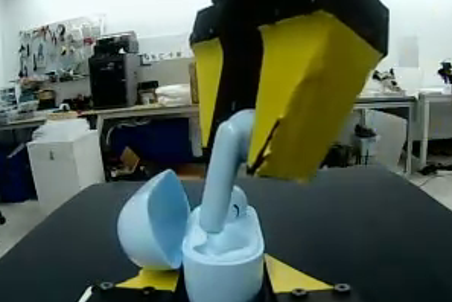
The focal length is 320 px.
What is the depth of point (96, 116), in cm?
264.7
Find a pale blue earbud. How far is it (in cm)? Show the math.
Pixel: (227, 151)
Opposite edges: (208, 232), (239, 111)
Size in the image = √((239 − 208)² + (232 − 111)²) = 125 px
Physical size ≈ 3.4 cm
Distance = focal length × physical size ÷ size in the image = 320 × 3.4 ÷ 125 = 8.7 cm
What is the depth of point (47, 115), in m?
2.604
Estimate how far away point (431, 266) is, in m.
0.303
